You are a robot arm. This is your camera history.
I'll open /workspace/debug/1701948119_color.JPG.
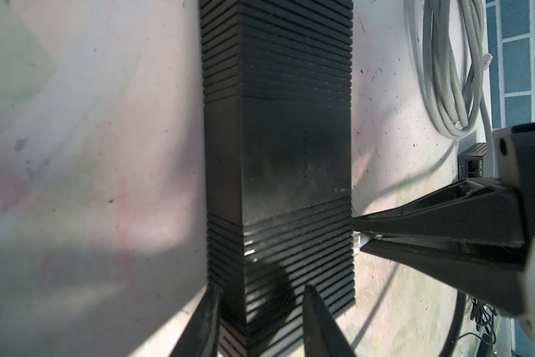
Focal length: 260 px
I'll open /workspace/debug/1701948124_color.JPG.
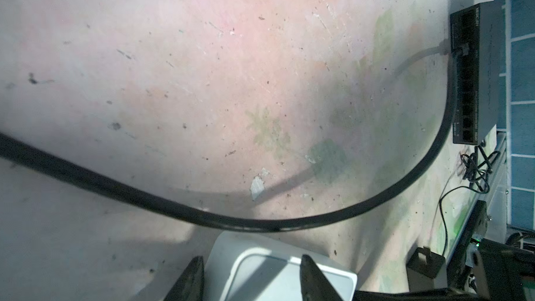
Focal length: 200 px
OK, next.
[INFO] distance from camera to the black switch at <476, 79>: 9.6 inches
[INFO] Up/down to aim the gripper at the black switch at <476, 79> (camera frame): up
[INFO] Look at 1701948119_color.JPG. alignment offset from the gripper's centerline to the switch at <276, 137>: 0.3 inches to the right and 1.9 inches up
